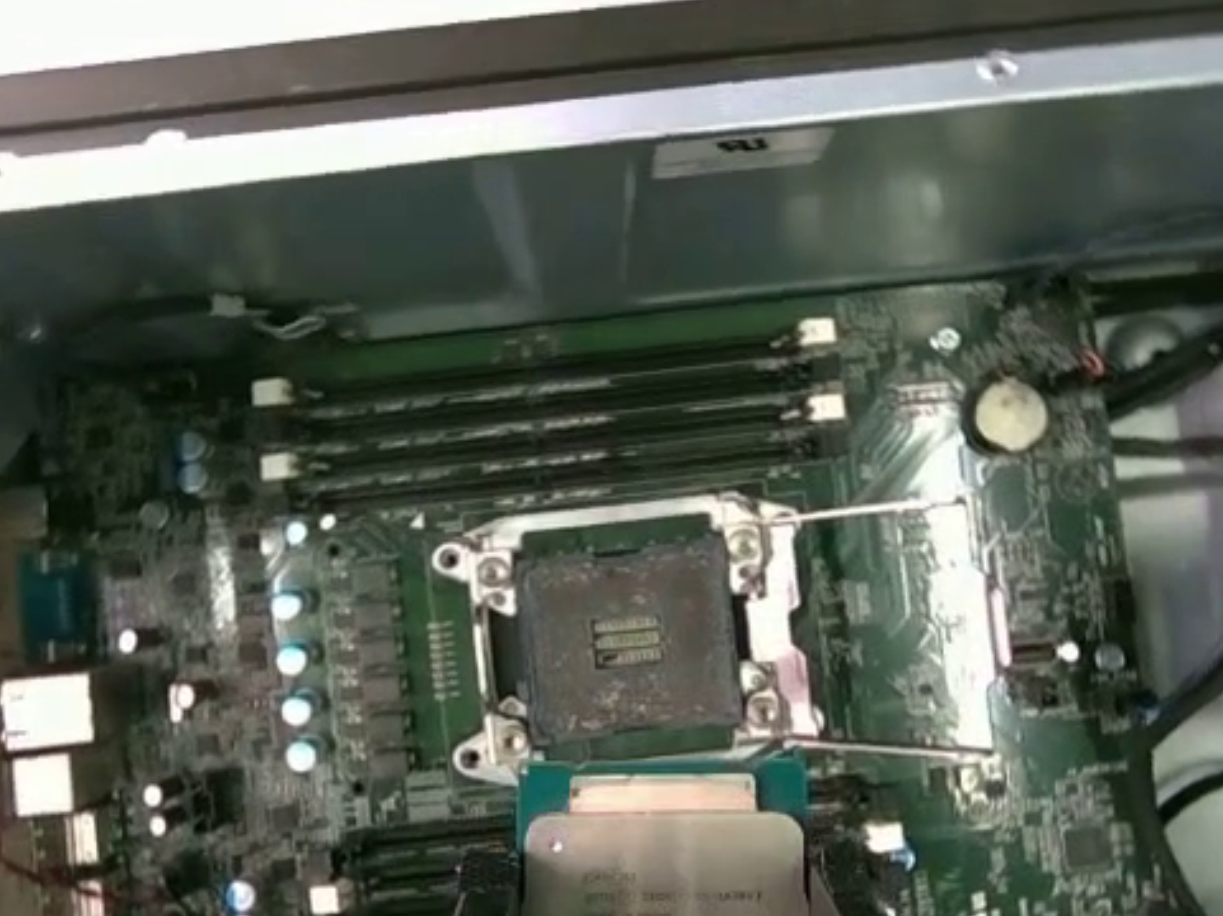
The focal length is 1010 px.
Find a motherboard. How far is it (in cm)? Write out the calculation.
Location: (375, 576)
Edge pixels: (98, 699), (1133, 634)
Apparent size = √((1133 - 98)² + (699 - 634)²) = 1037 px
True size ≈ 28.4 cm
Depth = focal length · true size / apparent size = 1010 · 28.4 / 1037 = 27.7 cm
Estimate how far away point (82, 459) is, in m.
0.284
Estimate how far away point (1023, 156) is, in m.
0.175
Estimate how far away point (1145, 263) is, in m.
0.291
